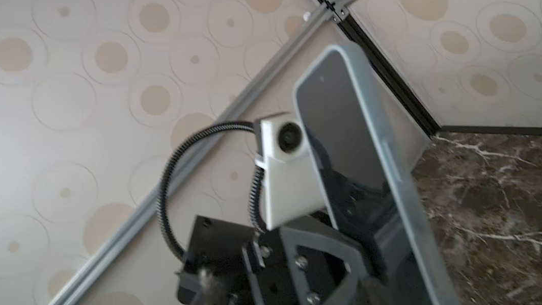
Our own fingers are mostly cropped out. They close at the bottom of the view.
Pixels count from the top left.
Looking at the image, how far left or right of the fingertips is the cased phone at (374,181) (mm)? Tell me briefly.

38 mm to the right, more or less.

Approach-axis distance from fingertips to the cased phone at (374,181), please. I need it in mm. Tell me briefly.

The cased phone at (374,181): 62 mm.

